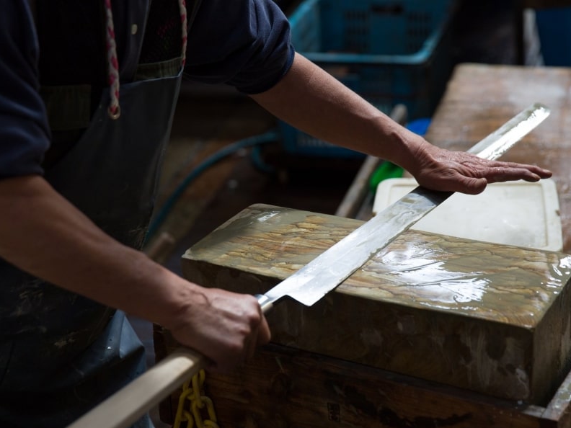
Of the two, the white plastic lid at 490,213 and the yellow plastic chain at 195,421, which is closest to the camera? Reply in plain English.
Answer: For the white plastic lid at 490,213 versus the yellow plastic chain at 195,421, closer to the camera is the yellow plastic chain.
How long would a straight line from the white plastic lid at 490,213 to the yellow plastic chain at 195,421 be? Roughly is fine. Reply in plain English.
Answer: The white plastic lid at 490,213 and the yellow plastic chain at 195,421 sit about 58 cm from each other.
